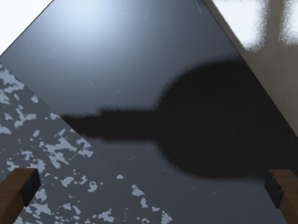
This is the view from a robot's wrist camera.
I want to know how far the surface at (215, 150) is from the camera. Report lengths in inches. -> The depth is 6.7 in.
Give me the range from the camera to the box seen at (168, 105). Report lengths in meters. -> About 0.157 m.
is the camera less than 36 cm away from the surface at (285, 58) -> Yes
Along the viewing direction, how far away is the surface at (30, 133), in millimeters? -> About 199 mm from the camera.
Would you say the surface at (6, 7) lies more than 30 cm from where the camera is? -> No
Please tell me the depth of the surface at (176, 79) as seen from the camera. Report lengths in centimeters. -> Somewhere near 15.0 cm.
